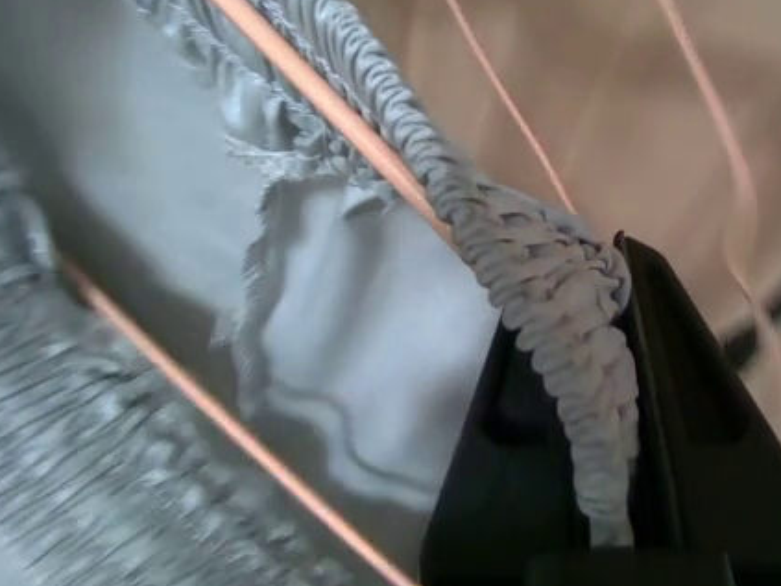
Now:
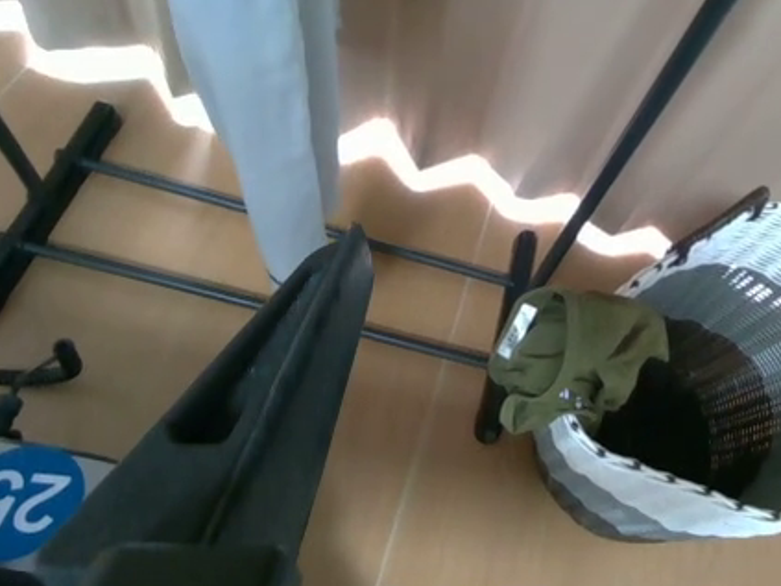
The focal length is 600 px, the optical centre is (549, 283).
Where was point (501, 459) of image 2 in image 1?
out of view
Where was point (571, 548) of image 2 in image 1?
out of view
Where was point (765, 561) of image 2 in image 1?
out of view
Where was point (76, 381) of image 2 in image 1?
out of view
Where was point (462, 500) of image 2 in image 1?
out of view
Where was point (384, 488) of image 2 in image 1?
out of view
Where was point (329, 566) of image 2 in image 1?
out of view
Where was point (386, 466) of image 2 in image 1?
out of view
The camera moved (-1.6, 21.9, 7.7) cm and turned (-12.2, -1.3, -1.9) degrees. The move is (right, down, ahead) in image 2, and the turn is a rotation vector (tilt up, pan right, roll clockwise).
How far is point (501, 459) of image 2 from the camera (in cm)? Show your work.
Same point in image 1: out of view, so can't triangulate
Depth ≈ 86.2 cm
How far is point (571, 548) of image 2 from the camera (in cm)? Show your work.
Same point in image 1: out of view, so can't triangulate
Depth ≈ 85.0 cm
